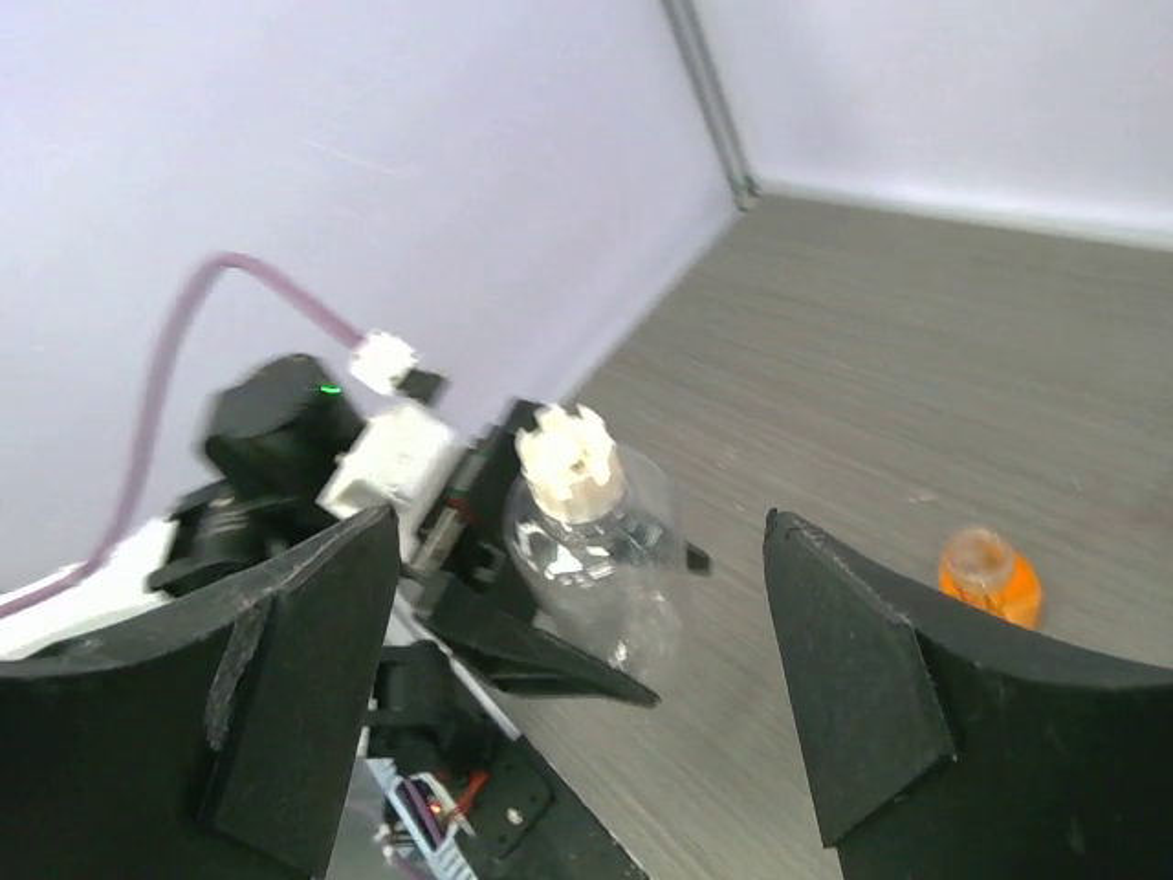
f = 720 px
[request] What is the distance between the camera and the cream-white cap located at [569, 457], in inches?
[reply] Approx. 9 in
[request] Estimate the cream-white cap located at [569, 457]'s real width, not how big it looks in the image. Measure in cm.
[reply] Approx. 3 cm
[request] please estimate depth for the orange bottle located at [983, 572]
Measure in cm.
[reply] Approx. 45 cm
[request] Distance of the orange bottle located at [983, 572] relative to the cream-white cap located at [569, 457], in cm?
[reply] Approx. 34 cm
